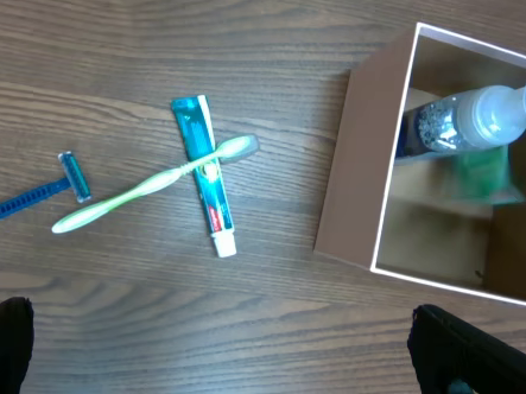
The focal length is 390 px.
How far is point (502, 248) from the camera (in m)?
0.374
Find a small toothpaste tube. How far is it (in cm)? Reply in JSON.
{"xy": [190, 108], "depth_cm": 34.8}
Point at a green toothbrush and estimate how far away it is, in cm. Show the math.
Position in the image: (240, 146)
Endpoints: (53, 226), (257, 140)
Apparent size = sqrt((257 - 53)^2 + (226 - 140)^2) = 221 px
Actual size ≈ 19.0 cm
Depth = focal length * actual size / apparent size = 390 * 19.0 / 221 = 33.5 cm
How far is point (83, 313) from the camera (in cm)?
33.0
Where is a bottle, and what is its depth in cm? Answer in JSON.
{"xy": [480, 119], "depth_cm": 25.0}
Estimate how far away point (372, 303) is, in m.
0.371
